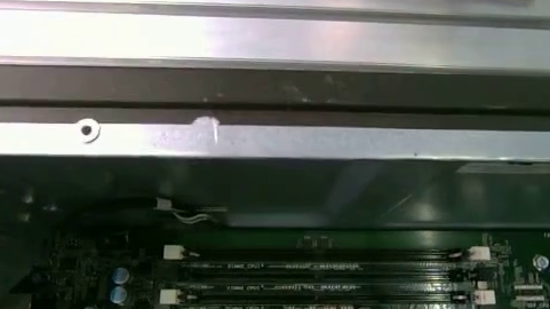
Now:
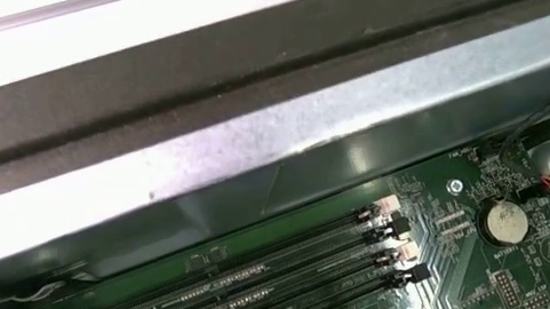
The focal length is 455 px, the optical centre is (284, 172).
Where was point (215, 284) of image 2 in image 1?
[315, 265]
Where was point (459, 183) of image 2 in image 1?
[545, 261]
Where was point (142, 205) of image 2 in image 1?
[409, 157]
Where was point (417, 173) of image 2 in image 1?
[511, 239]
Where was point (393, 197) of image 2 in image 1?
[486, 248]
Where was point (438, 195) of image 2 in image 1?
[523, 264]
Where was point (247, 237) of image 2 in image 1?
[353, 238]
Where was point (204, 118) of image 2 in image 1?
[454, 123]
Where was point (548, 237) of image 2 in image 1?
out of view
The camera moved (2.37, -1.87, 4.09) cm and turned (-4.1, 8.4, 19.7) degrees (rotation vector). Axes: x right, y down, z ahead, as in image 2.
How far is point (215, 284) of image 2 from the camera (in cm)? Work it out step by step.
In image 1: (315, 265)
Lens distortion: small
With the camera's turn undone = (315, 265) rotated by (4.1, -8.4, -19.7) degrees = (273, 227)
Disparity in x = 273 − 215 = 58 px
Pixels from centre = 273 − 284 = -11 px
Depth = (focal length × move right − pixels from centre × move ahead) / disparity = (455 × 2.37 − (-11) × 4.09) / 58 = (1078.35 − (-44.99)) / 58 = 1123.34 / 58 = 19.4 cm
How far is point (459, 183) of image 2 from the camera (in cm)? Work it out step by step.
In image 1: (545, 261)
Lens distortion: small
With the camera's turn undone = (545, 261) rotated by (4.1, -8.4, -19.7) degrees = (471, 148)
Disparity in y = 148 − 183 = -35 px
Pixels from centre = 148 − 172 = -24 px
Depth = (focal length × move down − pixels from centre × move ahead) / disparity = (455 × (-1.87) − (-24) × 4.09) / (-35) = (-850.85 − (-98.16)) / (-35) = -752.69 / (-35) = 21.5 cm
